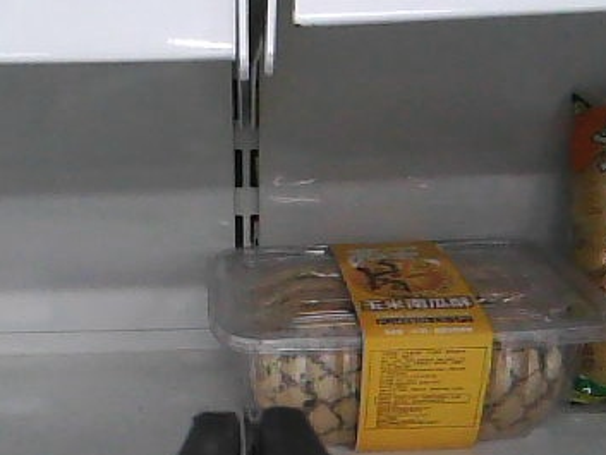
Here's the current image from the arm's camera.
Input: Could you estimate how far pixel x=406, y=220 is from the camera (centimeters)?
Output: Around 63.0 centimeters.
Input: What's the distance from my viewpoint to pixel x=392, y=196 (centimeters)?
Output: Estimated at 62.4 centimeters.
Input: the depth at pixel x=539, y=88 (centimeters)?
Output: Around 60.5 centimeters.
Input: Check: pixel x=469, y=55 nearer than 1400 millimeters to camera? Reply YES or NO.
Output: YES
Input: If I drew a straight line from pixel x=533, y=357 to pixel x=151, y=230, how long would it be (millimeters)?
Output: Looks like 280 millimeters.
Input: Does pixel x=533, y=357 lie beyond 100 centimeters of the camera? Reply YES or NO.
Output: NO
